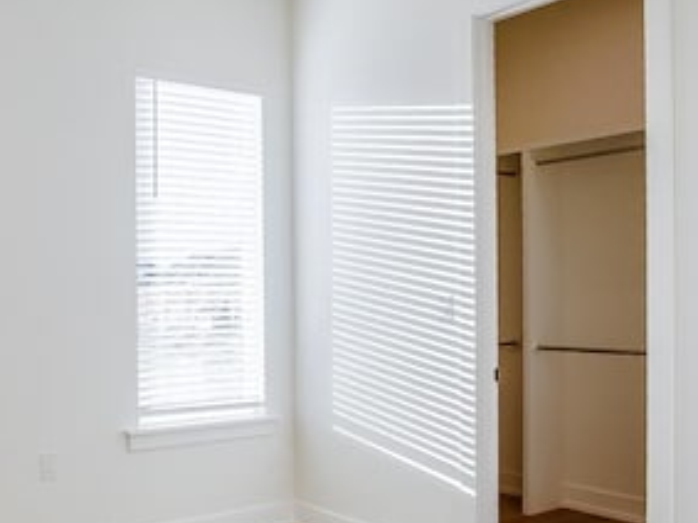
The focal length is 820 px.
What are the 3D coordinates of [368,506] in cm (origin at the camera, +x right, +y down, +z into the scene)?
(8, 120, 405)

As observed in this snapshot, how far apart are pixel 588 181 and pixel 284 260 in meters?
1.85

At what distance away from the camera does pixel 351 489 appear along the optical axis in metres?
4.14

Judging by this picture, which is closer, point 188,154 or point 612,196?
point 188,154

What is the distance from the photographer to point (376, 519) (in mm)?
4007

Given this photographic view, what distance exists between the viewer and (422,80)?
3882 mm

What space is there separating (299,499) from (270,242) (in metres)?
1.40

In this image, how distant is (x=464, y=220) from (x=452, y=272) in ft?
0.75

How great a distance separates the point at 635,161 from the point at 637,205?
242 mm

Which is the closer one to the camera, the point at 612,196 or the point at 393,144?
the point at 393,144

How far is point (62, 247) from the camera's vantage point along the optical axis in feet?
11.7

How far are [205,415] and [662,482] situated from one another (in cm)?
208

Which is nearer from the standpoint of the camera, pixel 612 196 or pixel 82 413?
pixel 82 413

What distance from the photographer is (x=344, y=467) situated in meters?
4.19

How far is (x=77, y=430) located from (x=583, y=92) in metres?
3.29

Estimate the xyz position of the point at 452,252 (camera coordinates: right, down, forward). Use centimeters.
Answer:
(42, -3, 373)

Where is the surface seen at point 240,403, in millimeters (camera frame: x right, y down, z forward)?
(-577, 753, 4310)

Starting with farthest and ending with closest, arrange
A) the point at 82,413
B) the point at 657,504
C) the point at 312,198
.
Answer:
the point at 312,198
the point at 82,413
the point at 657,504

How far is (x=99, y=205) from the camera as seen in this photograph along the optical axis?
12.2 feet

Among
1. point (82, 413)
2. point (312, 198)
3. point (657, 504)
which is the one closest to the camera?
point (657, 504)

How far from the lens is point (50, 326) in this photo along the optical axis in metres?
3.52

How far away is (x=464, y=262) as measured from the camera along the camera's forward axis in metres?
3.69

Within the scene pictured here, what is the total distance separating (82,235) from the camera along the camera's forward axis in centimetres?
365
